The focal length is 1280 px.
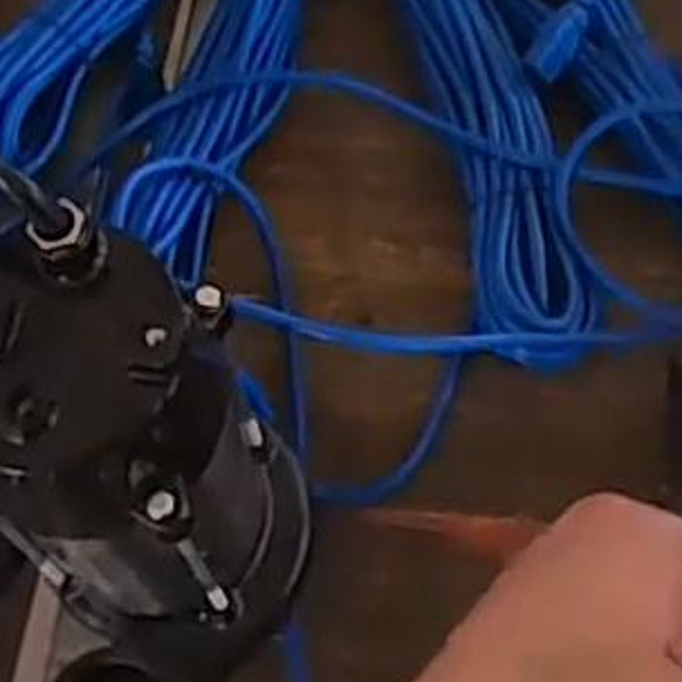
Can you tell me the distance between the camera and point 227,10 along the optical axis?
0.75m

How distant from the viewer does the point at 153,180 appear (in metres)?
0.66

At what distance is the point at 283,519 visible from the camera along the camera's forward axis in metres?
0.59

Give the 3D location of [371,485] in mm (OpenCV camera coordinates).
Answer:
(15, 72, 654)

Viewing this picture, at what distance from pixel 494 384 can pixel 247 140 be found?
0.20 meters

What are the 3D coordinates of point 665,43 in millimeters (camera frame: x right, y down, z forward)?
(187, -172, 726)

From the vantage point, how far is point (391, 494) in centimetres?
65.3

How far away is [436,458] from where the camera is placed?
657 mm

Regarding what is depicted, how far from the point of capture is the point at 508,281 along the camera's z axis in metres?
0.65

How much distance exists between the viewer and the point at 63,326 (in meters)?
0.41

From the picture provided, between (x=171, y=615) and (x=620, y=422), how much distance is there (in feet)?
0.77

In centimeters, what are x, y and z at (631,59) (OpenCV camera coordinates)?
(16.1, -15.6, 69.6)

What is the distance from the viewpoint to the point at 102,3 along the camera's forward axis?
0.73 meters

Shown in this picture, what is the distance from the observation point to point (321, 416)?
0.67 m
